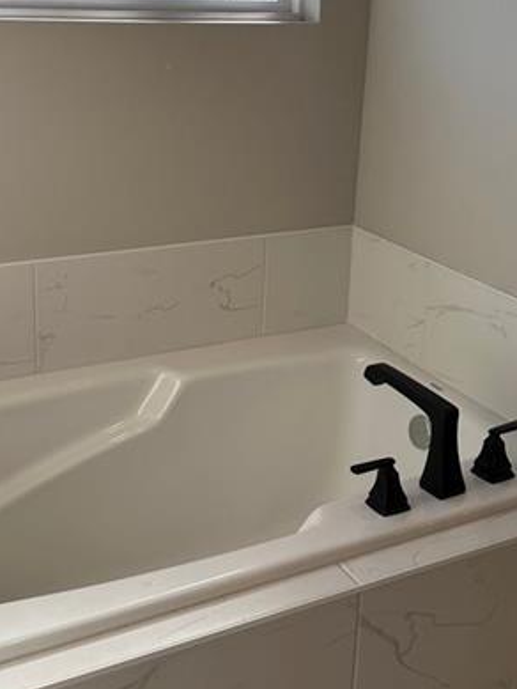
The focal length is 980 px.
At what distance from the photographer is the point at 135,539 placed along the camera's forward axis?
2.14m

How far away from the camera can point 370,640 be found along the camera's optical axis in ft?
5.44

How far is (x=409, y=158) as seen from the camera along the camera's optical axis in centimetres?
222

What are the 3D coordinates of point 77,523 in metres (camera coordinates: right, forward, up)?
(-0.38, 2.09, -0.36)

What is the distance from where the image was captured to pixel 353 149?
237 cm

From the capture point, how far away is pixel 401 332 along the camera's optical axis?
92.1 inches

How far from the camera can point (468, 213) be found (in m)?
2.08

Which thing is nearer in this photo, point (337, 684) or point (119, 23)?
point (337, 684)

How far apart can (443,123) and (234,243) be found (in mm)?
553

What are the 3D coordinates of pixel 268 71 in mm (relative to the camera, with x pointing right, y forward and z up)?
(22, 2185, 620)

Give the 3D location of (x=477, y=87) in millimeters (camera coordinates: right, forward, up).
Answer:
(454, 1996, 532)

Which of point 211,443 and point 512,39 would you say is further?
point 211,443

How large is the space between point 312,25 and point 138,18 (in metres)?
0.41

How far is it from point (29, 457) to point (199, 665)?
0.74 meters

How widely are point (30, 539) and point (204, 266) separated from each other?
699 millimetres

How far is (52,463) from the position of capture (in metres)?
2.09

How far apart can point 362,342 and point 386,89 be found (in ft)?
2.01

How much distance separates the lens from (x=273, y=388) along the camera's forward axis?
2.30 m

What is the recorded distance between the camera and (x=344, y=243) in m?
2.44

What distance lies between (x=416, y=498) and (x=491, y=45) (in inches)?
35.7

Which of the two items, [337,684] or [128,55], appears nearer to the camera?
[337,684]
